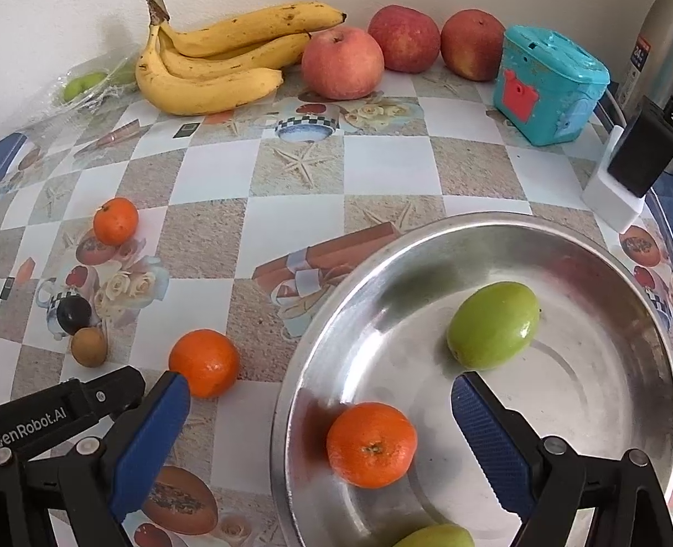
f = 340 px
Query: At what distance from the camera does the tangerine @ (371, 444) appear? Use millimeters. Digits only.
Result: 123
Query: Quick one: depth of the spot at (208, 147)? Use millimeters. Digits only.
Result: 251
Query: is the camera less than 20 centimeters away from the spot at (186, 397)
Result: yes
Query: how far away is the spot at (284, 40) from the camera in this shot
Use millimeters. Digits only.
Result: 267
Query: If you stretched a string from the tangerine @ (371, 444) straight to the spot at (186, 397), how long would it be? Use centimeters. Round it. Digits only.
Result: 7
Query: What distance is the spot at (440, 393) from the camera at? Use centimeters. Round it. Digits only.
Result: 16
